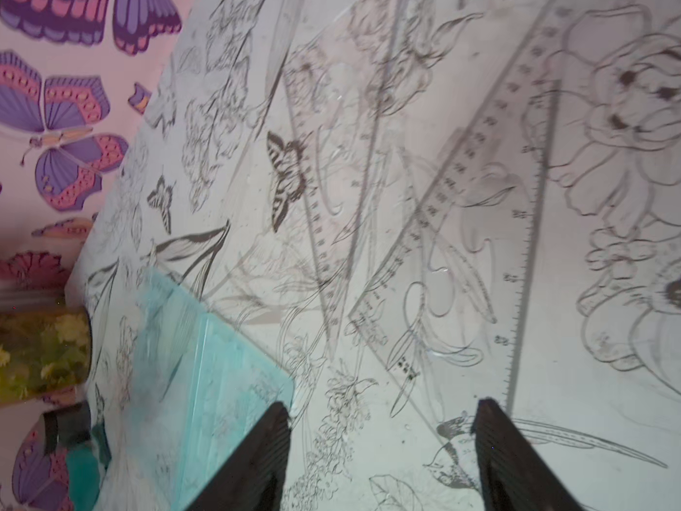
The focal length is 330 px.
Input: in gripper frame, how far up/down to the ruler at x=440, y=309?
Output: Down 4.4 cm
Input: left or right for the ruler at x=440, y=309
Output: Right
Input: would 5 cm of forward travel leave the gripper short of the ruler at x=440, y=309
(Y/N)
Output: Y
